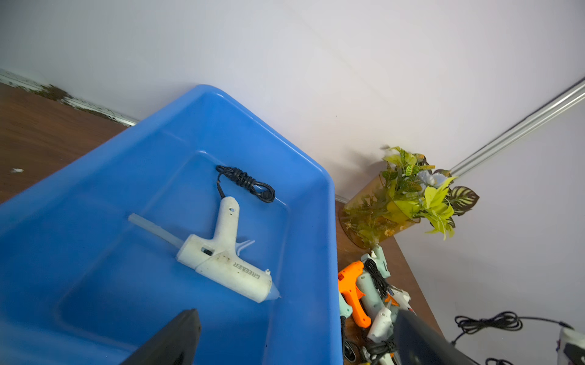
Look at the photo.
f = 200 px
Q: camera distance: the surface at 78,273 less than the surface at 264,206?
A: yes
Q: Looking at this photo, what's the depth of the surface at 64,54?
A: 12.2 inches
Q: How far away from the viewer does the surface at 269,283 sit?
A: 11.9 inches
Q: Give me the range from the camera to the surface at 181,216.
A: 13.0 inches
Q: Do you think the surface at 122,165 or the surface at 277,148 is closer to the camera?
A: the surface at 122,165
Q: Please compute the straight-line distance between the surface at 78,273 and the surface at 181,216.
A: 5.3 inches
